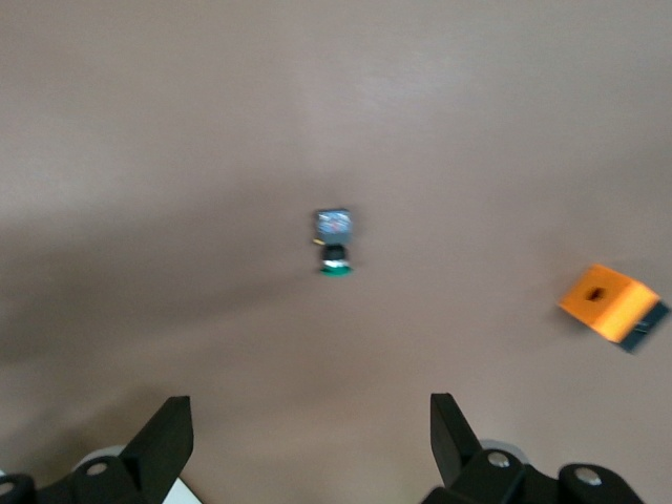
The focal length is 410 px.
orange cube (x, y)	x=611, y=305
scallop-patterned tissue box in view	no
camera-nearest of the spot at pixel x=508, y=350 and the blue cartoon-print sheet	not in view
viewer distance to the spot at pixel x=368, y=293	52.3 cm
estimated 3D distance, the spot at pixel x=305, y=422 to the spot at pixel x=593, y=423	42.8 cm
